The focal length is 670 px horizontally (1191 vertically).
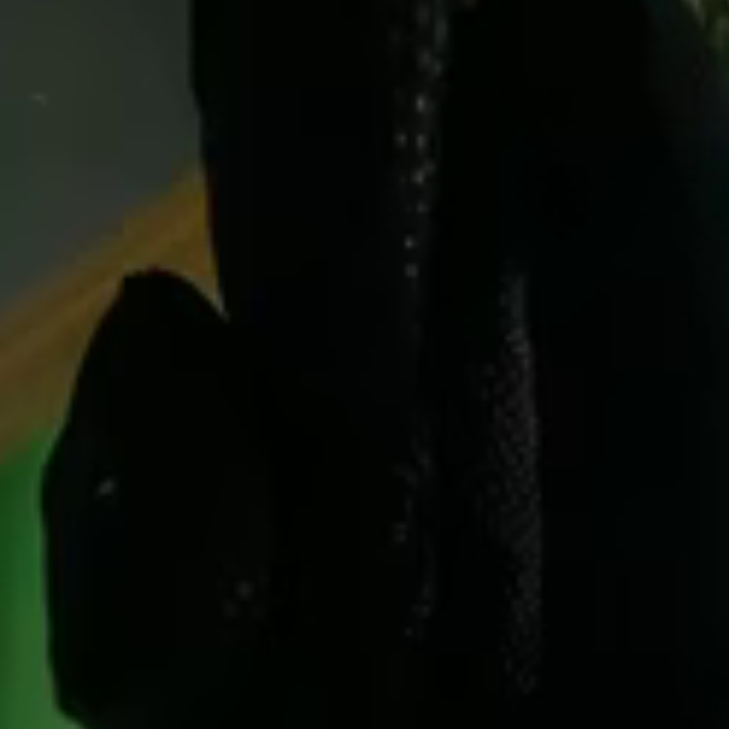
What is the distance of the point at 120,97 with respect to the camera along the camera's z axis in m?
0.218

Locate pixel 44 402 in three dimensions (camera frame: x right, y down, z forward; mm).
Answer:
(-167, 11, 360)

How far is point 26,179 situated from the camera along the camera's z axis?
0.220 m

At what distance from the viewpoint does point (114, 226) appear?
10.65 inches

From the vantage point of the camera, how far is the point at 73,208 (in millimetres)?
247

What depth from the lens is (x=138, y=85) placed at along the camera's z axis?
8.59 inches

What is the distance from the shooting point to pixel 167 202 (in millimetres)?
283

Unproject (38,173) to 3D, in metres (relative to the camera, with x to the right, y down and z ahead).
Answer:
(-0.105, -0.035, 0.223)

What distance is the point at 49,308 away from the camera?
0.293 meters

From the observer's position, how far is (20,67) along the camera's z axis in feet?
0.609

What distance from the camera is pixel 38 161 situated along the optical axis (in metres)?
0.218
